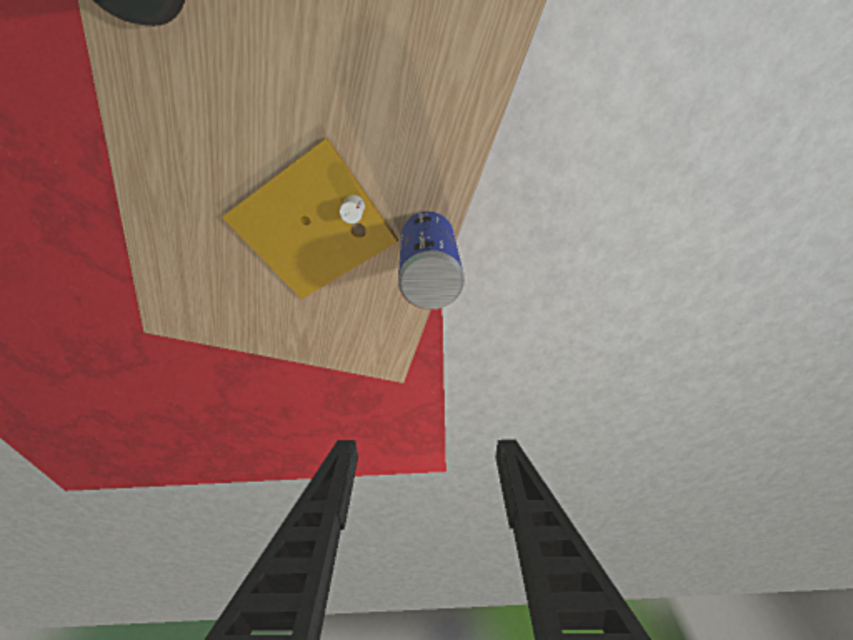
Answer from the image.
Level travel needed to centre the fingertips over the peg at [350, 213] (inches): 3.2
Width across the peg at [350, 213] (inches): 0.9
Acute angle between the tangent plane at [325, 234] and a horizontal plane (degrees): 0
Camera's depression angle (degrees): 54
